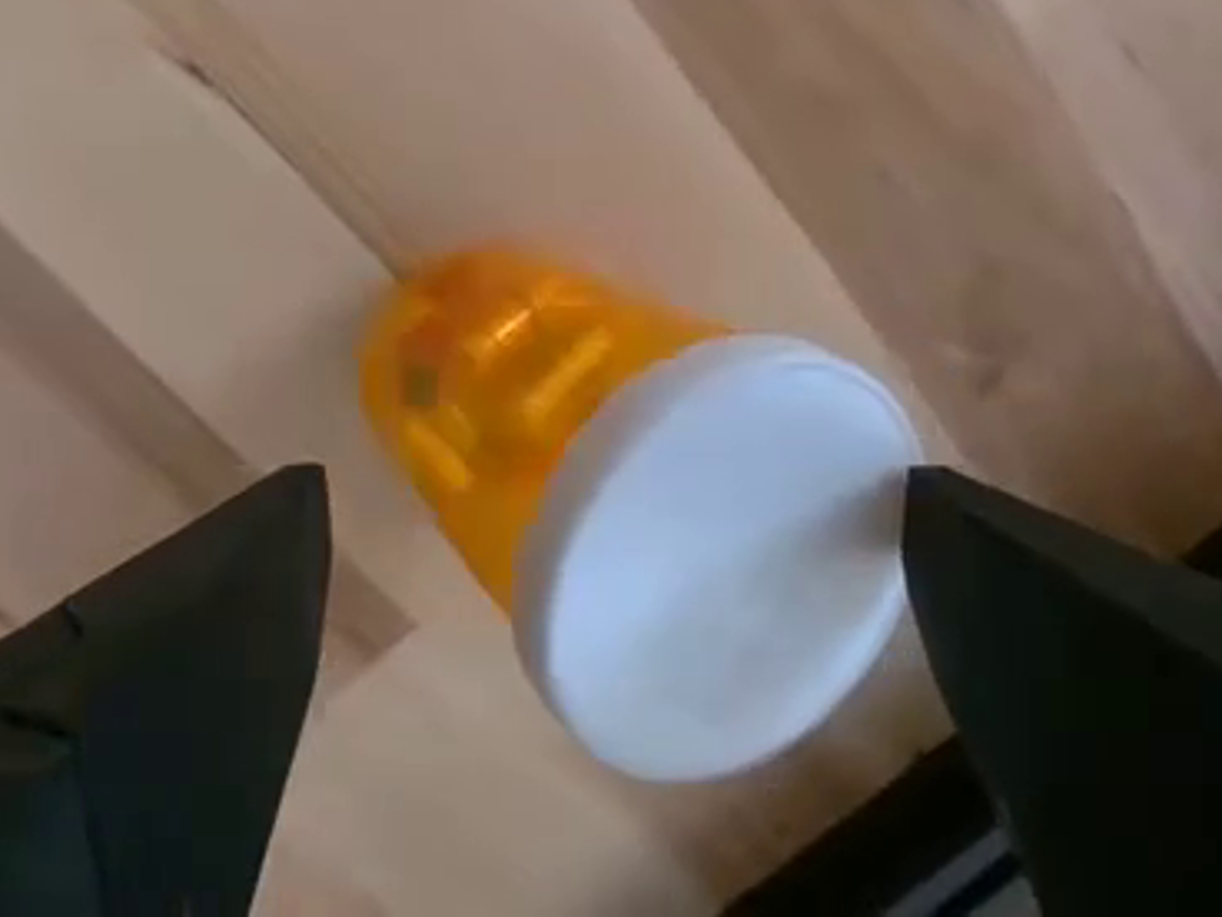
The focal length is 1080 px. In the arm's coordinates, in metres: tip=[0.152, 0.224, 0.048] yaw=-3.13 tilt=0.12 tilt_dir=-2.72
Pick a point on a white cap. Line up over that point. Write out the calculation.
White cap: at (705, 566)
Where the gripper would land: (634, 507)
Gap right in the picture ≈ 0.007 m
Gap up in the picture ≈ -0.004 m
Picture right, in the arm's axes = (cos(yaw), sin(yaw)) = (cos(-3.13), sin(-3.13)) = (-1.000, -0.012)
Picture up, in the arm's axes = (-sin(yaw), cos(yaw)) = (0.012, -1.000)
Move = gap right × picture right + gap up × picture up = 0.007 × (-1.000, -0.012) + (-0.004) × (0.012, -1.000) = (-0.007, 0.004) m
New position = tip + move = (0.152, 0.224) + (-0.007, 0.004) = (0.145, 0.228) m
Length of the move = √((-0.007)² + 0.004²) = 0.008 m
Already lined up (within 0.02 m)? 0.008 < 0.02, so yes
